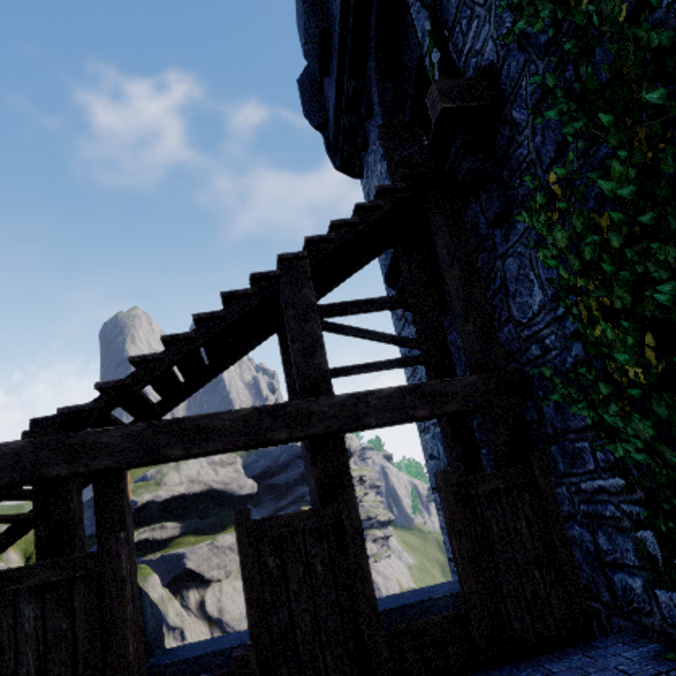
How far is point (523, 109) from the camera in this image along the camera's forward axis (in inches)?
200

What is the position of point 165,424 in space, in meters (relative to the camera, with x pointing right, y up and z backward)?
(-1.61, -0.82, -4.83)

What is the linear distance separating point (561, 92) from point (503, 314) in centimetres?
256

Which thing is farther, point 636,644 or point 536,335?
point 536,335

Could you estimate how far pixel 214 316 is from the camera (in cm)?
547

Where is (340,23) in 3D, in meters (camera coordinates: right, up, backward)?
(0.05, 6.04, -10.31)

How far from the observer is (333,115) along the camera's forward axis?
41.6ft

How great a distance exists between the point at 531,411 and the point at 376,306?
104 inches

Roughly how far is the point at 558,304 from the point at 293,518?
3.17m

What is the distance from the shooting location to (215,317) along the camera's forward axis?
5511mm

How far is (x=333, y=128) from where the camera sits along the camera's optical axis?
514 inches

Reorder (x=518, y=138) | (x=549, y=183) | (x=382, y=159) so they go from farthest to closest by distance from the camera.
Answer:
(x=382, y=159) > (x=518, y=138) > (x=549, y=183)

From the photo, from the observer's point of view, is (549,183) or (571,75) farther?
(549,183)

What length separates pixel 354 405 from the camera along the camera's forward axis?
17.4ft

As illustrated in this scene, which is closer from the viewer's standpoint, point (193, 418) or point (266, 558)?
point (266, 558)

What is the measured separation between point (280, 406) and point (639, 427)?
3.10 meters

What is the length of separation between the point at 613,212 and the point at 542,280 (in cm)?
154

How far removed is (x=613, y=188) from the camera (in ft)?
12.2

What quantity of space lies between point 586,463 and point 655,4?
363cm

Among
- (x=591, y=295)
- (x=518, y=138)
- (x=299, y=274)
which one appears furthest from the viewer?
(x=299, y=274)

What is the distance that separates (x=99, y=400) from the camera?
5153 millimetres

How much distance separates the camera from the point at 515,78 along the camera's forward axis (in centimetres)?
515

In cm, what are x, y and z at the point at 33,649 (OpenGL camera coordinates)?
(-237, -242, -391)
